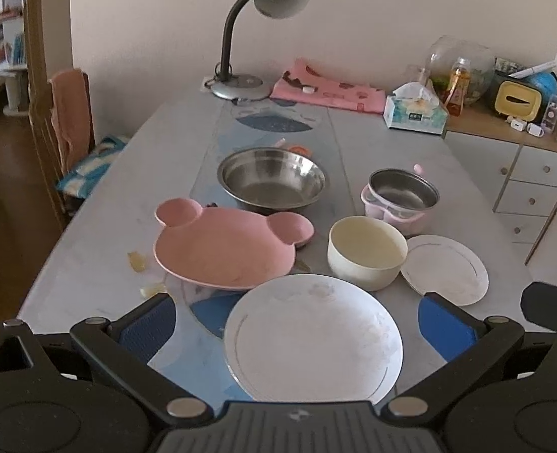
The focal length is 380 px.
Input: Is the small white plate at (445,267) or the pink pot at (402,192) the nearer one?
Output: small white plate
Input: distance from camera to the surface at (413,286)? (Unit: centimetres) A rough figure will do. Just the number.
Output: 53
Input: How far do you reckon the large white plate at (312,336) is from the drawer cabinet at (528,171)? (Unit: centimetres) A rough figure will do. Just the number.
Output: 106
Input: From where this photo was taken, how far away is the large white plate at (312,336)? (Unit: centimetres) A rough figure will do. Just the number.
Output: 45
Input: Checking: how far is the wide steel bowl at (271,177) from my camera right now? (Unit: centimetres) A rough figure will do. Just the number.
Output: 69
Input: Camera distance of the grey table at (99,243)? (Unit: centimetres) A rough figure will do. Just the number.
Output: 54
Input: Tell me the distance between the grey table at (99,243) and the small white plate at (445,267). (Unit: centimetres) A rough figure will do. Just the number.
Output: 55
